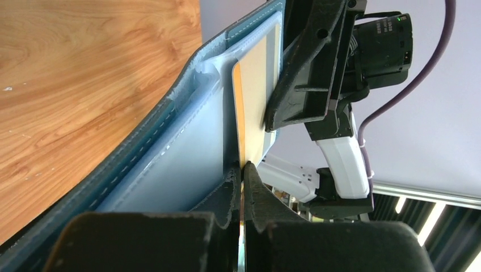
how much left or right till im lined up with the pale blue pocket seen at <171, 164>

left: 0.9 inches

